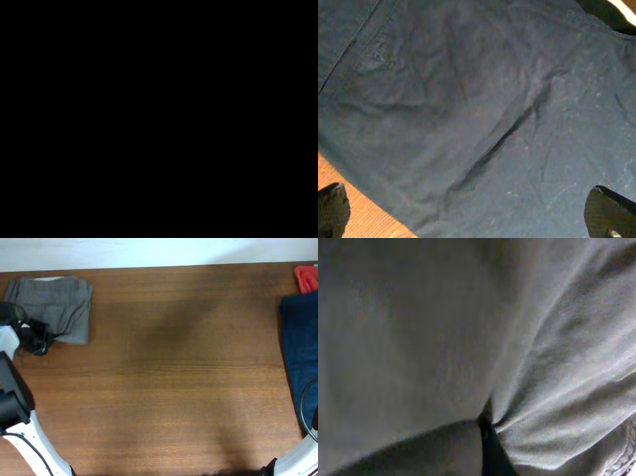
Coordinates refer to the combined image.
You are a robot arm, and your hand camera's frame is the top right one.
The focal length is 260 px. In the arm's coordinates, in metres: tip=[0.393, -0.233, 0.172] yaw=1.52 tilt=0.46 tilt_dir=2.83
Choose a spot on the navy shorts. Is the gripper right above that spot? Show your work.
Navy shorts: at (477, 104)
Spot straight below the gripper: (447, 140)
Error right in the image ~ 0.029 m
Error up in the image ~ 0.036 m
Image right, in the arm's axes = (cos(yaw), sin(yaw)) = (cos(1.52), sin(1.52)) = (0.051, 0.999)
Image up, in the arm's axes = (-sin(yaw), cos(yaw)) = (-0.999, 0.051)
Move = error right * image right + error up * image up = 0.029 * (0.051, 0.999) + 0.036 * (-0.999, 0.051) = (-0.034, 0.031) m
Goal = tip + move = (0.393, -0.233) + (-0.034, 0.031) = (0.359, -0.202) m
Length of the move = sqrt((-0.034)**2 + 0.031**2) = 0.046 m
Lined up (within 0.02 m)? 0.046 >= 0.02, so no
